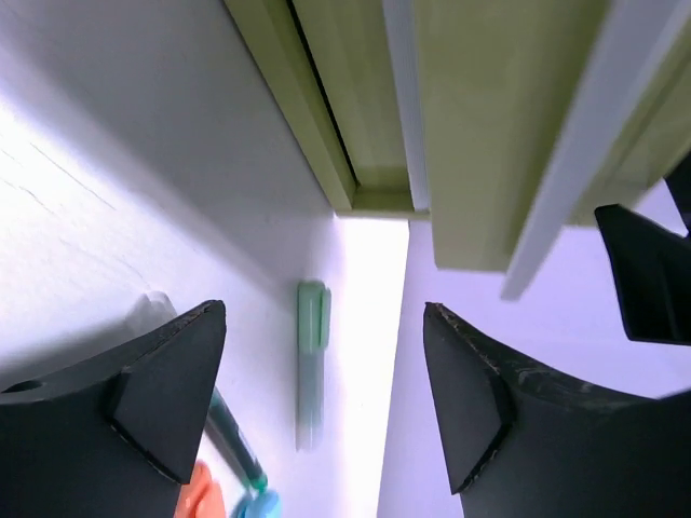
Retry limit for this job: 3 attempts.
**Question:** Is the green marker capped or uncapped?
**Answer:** The green marker is capped.

**Question:** Work out how far the spot at pixel (164, 330) is from the camera's viewpoint. A rough figure will do. Write numbers in words.
**Answer:** four inches

**Question:** Check whether the distance from the camera to the dark pen at pixel (231, 438) is below 10 inches. Yes or no?
**Answer:** yes

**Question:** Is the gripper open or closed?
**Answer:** The gripper is open.

**Question:** Is the green marker at pixel (310, 360) or is the spot at pixel (475, 130) the farther one from the camera?
**Answer:** the green marker

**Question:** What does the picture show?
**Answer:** Two dark gripper fingers are over a white surface with a green-capped marker, a dark pen-like item and some orange and blue objects, beside a yellowish-green piece with pale edges.

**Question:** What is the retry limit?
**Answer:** 3 attempts

**Question:** What's the camera depth reading for the spot at pixel (194, 495)? A rough figure will do. Write numbers in words.
**Answer:** six inches

